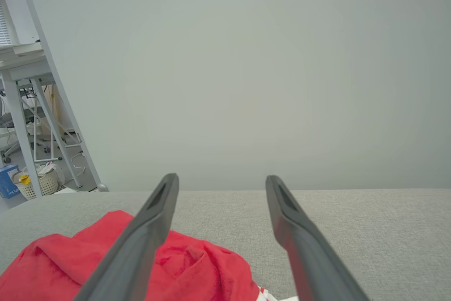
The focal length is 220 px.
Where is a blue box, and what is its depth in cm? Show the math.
Location: (6, 179)
Edges: (2, 167), (14, 196)
Span in the image = sqrt((14 - 2)^2 + (196 - 167)^2) = 31 px
Physical span: about 19.8 cm
Distance = focal length * physical span / span in the image = 220 * 19.8 / 31 = 140.5 cm
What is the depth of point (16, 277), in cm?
27.8
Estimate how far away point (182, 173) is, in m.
0.691
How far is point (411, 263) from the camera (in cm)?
23.5
